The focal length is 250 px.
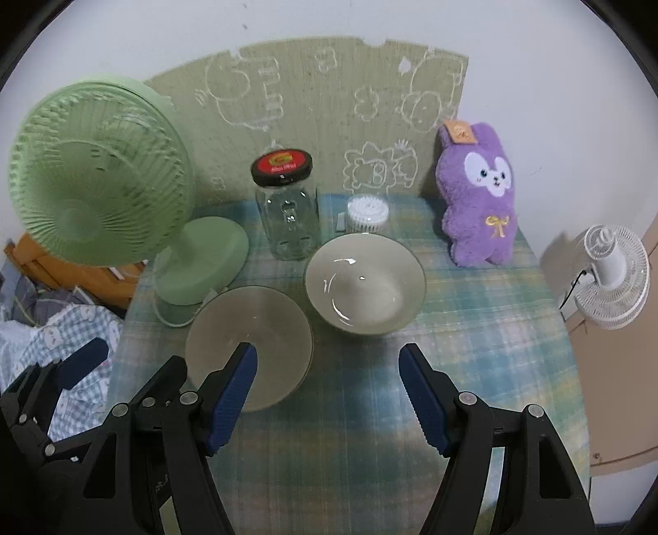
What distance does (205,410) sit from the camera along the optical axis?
6.8 centimetres

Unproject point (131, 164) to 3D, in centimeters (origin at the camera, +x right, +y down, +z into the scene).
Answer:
(-14.1, -8.4, 12.7)

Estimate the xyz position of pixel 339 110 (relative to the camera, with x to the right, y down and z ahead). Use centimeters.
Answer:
(1.7, -24.1, 29.8)

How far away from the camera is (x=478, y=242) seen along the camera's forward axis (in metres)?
0.30

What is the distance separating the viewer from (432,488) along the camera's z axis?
0.591 ft

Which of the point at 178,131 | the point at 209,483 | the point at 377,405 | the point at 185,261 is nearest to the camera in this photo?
the point at 209,483

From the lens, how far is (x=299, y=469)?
204 mm

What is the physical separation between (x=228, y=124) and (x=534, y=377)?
0.56m

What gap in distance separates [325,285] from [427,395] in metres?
0.20

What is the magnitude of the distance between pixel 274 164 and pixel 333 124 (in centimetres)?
13.3

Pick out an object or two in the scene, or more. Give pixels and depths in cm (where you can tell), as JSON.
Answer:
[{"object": "green table fan", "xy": [99, 177]}, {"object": "purple plush rabbit", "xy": [479, 198], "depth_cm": 28.4}, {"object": "white brush", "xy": [367, 211], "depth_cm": 30.8}, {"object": "glass jar", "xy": [288, 206]}]

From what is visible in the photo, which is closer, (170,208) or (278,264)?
(170,208)

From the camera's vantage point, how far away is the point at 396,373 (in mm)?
260

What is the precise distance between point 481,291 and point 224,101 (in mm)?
456

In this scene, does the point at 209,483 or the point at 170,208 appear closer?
the point at 209,483

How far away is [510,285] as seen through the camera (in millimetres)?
316

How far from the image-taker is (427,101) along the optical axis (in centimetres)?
27.8

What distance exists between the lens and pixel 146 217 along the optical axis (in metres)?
0.17
